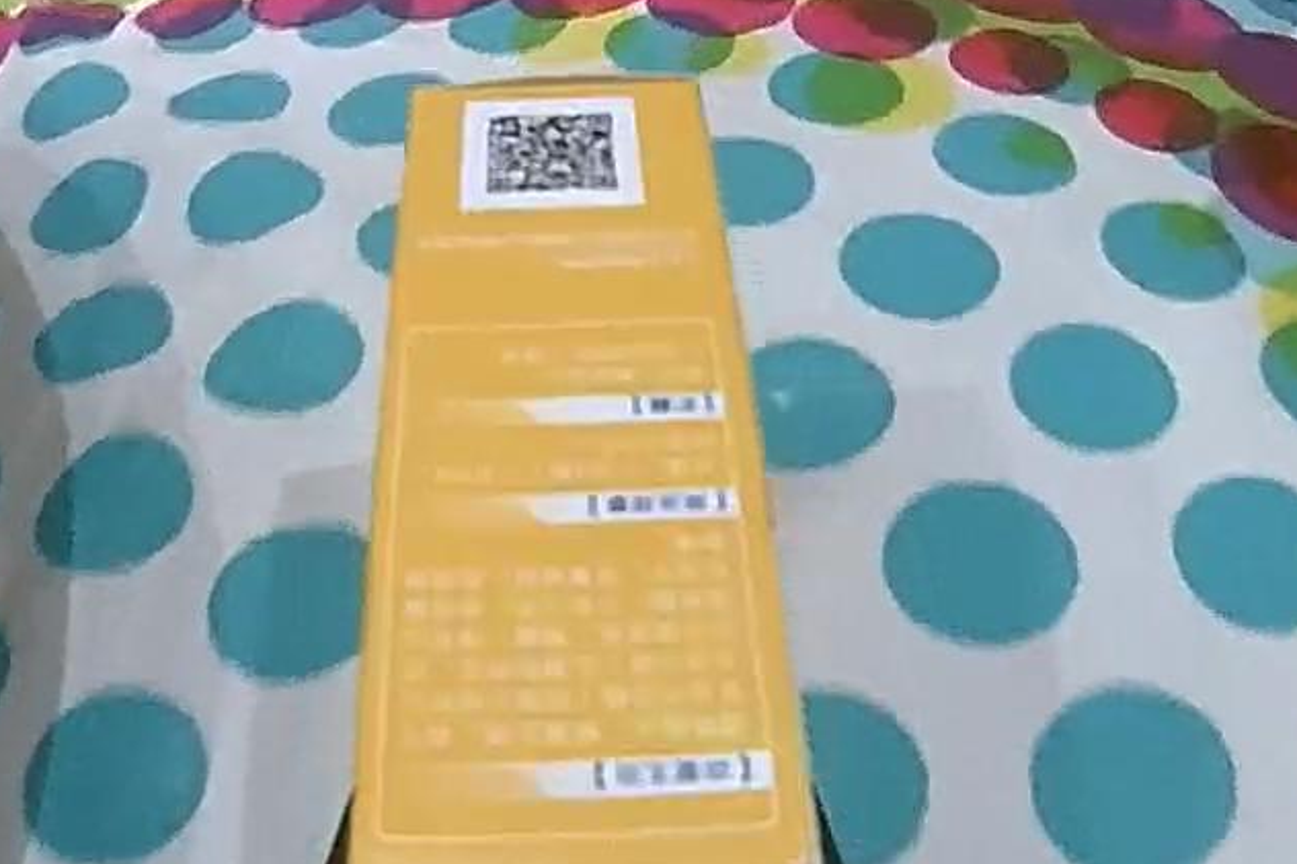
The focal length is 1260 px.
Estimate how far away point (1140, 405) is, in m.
0.17
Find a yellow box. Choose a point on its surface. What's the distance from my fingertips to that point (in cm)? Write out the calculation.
Where the fingertips would meet: pixel (578, 776), depth ≈ 13.1 cm
Yellow box: pixel (583, 815), depth ≈ 7.7 cm
Ahead = object depth - fingertip depth = 7.7 - 13.1 = -5.4 cm
Right of the fingertips ≈ 0.0 cm
Down from the fingertips ≈ -1.2 cm
Total distance = sqrt(ahead^2 + right^2 + down^2) = sqrt((-5.4)^2 + 0.0^2 + (-1.2)^2) = 5.5 cm
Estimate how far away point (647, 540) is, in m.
0.09
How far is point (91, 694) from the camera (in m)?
0.15
